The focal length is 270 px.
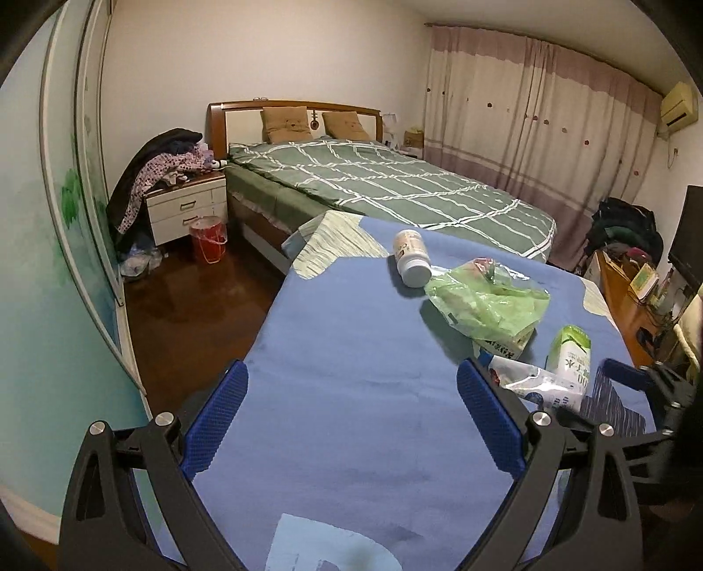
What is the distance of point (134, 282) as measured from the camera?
1403mm

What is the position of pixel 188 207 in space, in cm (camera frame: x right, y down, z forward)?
(-108.1, -55.6, 153.5)

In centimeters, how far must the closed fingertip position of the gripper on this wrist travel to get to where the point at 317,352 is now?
13.7

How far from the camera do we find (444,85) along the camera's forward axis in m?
2.515

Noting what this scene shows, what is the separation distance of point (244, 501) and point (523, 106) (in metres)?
3.465

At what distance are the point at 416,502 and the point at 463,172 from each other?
3.396 metres

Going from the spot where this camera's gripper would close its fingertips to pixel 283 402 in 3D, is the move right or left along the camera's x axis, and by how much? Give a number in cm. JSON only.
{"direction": "left", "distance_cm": 5.5}

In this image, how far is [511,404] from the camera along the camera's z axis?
0.240 feet

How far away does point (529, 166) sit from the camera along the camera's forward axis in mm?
2238

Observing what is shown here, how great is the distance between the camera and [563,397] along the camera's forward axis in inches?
6.89

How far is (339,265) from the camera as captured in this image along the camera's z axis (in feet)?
1.274

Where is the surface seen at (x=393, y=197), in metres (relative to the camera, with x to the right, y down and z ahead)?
(0.223, -0.463, 1.301)

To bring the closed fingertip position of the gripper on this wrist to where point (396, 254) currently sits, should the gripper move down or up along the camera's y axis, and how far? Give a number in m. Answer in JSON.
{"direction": "up", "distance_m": 0.085}

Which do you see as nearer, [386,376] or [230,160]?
[386,376]

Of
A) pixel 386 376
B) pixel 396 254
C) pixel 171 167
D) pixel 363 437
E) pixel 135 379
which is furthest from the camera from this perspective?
pixel 171 167

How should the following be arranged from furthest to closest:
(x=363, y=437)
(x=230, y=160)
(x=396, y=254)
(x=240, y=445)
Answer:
(x=230, y=160) > (x=396, y=254) > (x=363, y=437) > (x=240, y=445)

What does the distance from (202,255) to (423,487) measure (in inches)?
71.22

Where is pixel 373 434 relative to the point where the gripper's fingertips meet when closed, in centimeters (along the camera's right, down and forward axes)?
(2.0, 8.4, 6.8)

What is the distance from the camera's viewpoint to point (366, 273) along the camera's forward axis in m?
0.378

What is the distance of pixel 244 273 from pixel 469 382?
1685mm

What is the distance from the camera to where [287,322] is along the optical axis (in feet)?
0.943

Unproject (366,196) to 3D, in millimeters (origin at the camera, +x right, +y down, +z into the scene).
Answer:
(83, -446, 1245)

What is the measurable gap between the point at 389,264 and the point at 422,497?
1.037ft

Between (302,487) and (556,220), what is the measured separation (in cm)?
315.0

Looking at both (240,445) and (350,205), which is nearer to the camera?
(240,445)

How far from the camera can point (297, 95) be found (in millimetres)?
1981

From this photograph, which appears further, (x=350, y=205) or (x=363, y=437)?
(x=350, y=205)
